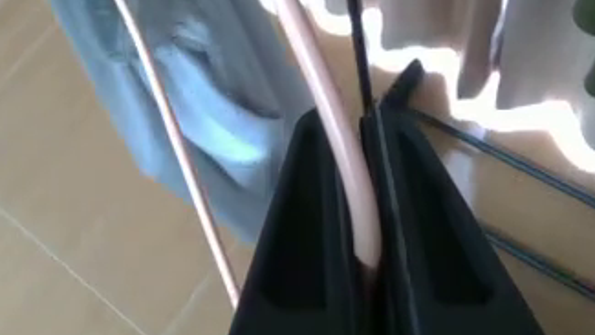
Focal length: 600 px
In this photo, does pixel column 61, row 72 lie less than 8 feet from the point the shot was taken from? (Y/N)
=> Y
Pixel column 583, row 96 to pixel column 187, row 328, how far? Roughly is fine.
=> ~3 feet
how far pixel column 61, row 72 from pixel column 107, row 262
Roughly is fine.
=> I get 2 feet.
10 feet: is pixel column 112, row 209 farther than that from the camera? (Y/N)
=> N
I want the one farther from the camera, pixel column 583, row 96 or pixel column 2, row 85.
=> Pixel column 2, row 85, I'd say.
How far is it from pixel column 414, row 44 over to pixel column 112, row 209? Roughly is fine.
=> Around 3 feet, point to point.
